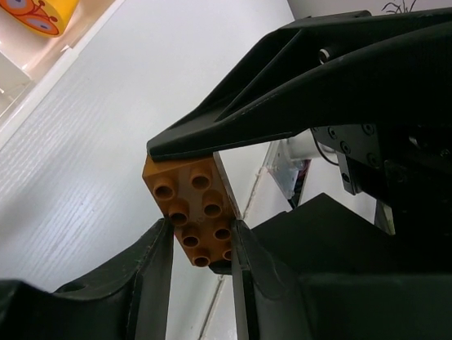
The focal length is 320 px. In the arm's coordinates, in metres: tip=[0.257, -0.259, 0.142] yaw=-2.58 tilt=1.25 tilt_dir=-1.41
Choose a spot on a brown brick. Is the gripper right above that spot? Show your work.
Brown brick: at (192, 195)
Spot straight below the gripper: (201, 226)
Offset right in the image ≈ -0.013 m
Offset up in the image ≈ 0.013 m
Image right, in the arm's axes = (cos(yaw), sin(yaw)) = (cos(-2.58), sin(-2.58)) = (-0.846, -0.533)
Image up, in the arm's axes = (-sin(yaw), cos(yaw)) = (0.533, -0.846)
Move = offset right × image right + offset up × image up = -0.013 × (-0.846, -0.533) + 0.013 × (0.533, -0.846) = (0.018, -0.004) m
Goal = tip + move = (0.257, -0.259) + (0.018, -0.004) = (0.275, -0.263) m
Length of the move = √(0.018² + (-0.004)²) = 0.018 m
Lined up (within 0.02 m)? 0.018 < 0.02, so yes
